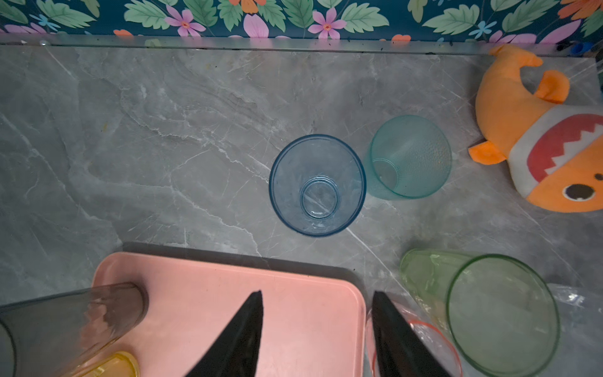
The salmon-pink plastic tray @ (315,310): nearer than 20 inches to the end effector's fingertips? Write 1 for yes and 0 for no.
1

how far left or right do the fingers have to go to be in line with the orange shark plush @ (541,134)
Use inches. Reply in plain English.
10.8 inches to the right, roughly.

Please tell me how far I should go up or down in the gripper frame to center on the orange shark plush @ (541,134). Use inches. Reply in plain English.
Move the gripper 1.0 inches up.

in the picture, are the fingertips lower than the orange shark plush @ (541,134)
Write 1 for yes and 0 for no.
1.

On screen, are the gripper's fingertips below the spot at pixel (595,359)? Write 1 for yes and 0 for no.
0.

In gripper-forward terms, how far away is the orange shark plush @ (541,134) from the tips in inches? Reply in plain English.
Something like 7.5 inches.

